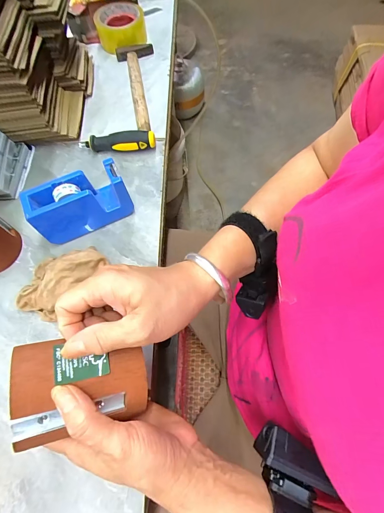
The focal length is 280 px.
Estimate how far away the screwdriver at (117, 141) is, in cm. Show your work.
Opposite edges: (78, 145), (155, 137)
True size across the view ≈ 12.8 cm
Apparent size = sqrt((155 - 78)^2 + (145 - 137)^2) = 77 px
Depth = focal length * true size / apparent size = 280 * 12.8 / 77 = 46.5 cm
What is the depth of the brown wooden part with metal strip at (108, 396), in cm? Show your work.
Opposite edges: (9, 395), (148, 395)
True size across the view ≈ 11.8 cm
Apparent size = 148 - 9 = 139 px
Depth = focal length * true size / apparent size = 280 * 11.8 / 139 = 23.8 cm
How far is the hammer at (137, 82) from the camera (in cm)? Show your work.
Opposite edges: (138, 44), (138, 129)
True size across the view ≈ 15.6 cm
Apparent size = 129 - 44 = 85 px
Depth = focal length * true size / apparent size = 280 * 15.6 / 85 = 51.4 cm
